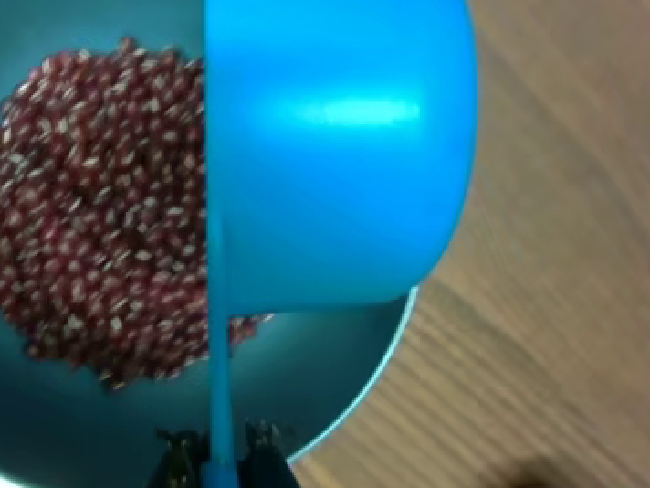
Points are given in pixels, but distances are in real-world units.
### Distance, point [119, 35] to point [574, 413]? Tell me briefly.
The straight-line distance between point [119, 35] and point [574, 413] is 12 inches.

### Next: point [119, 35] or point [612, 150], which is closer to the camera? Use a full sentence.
Between point [119, 35] and point [612, 150], the one more in the foreground is point [119, 35].

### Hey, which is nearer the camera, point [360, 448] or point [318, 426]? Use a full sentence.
Of the two, point [360, 448] and point [318, 426], the one nearest the camera is point [318, 426].

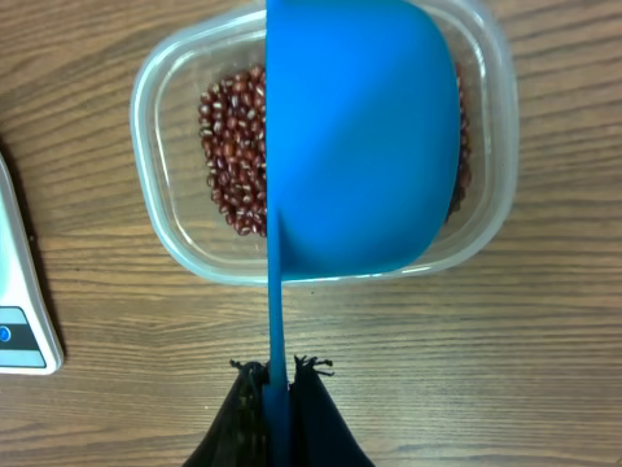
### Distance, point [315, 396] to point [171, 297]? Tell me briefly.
The straight-line distance between point [315, 396] and point [171, 297] is 9 inches.

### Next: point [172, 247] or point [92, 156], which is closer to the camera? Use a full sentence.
Between point [172, 247] and point [92, 156], the one more in the foreground is point [172, 247].

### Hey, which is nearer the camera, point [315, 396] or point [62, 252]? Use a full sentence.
Of the two, point [315, 396] and point [62, 252], the one nearest the camera is point [315, 396].

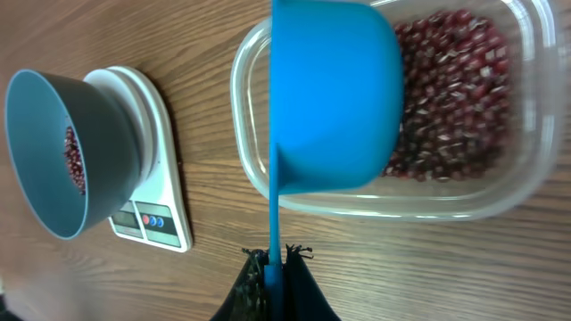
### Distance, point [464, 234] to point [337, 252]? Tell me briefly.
The straight-line distance between point [464, 234] and point [337, 252] is 4 inches.

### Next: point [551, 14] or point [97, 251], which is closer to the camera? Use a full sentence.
Between point [551, 14] and point [97, 251], the one more in the foreground is point [551, 14].

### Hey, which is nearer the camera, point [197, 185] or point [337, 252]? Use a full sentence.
Of the two, point [197, 185] and point [337, 252], the one nearest the camera is point [337, 252].

